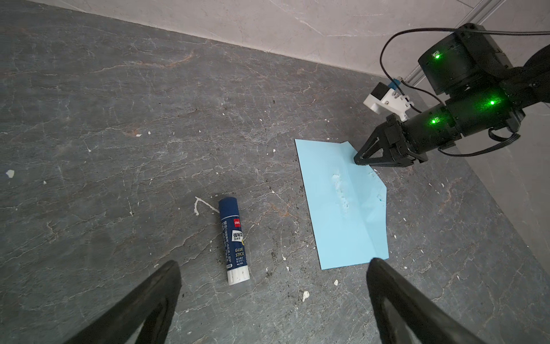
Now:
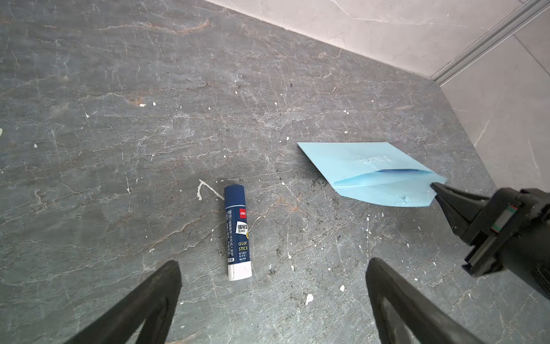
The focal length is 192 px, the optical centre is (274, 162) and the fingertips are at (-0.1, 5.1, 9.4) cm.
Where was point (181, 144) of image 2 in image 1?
[176, 167]
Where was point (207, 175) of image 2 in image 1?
[202, 192]
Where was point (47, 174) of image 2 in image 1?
[56, 207]
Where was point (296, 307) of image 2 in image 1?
[293, 304]
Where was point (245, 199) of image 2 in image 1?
[238, 210]
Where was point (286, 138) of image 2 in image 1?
[273, 150]
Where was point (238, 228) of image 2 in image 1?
[234, 236]
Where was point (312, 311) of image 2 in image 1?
[310, 306]
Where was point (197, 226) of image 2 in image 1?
[196, 239]
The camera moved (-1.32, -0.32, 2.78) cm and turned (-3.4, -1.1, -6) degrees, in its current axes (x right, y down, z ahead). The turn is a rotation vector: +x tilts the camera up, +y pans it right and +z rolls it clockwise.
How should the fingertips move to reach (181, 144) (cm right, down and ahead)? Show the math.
Match in image 1: (176, 167)
Lens distortion: small
With the camera's turn undone = (176, 167) rotated by (3.4, 1.1, 6) degrees = (181, 146)
Disparity in y = 146 - 144 = 2 px, too small to triangulate
Estimated depth ~ 25.9 cm
Right of the camera = (x - centre x) * depth / focal length = (181 - 274) * 25.9 / 192 = -12.5 cm
Down from the camera = (y - centre y) * depth / focal length = (144 - 162) * 25.9 / 192 = -2.4 cm
From the fingertips = (right, down, depth) - fingertips = (-12.5, -2.4, 25.9) - (-0.1, 5.1, 9.4) = (-12.4, -7.5, 16.5) cm
Between the fingers? no
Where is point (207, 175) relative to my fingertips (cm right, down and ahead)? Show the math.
Match in image 1: (202, 192)
Lens distortion: small
With the camera's turn undone = (202, 192) rotated by (3.4, 1.1, 6) degrees = (205, 173)
Disparity in x = 205 - 207 = -2 px, too small to triangulate
Estimated depth ~ 25.5 cm
Right of the camera ~ -9.0 cm
Down from the camera ~ 1.6 cm
From the fingertips = (right, down, depth) - fingertips = (-9.0, 1.6, 25.5) - (-0.1, 5.1, 9.4) = (-8.9, -3.5, 16.1) cm
Between the fingers? no
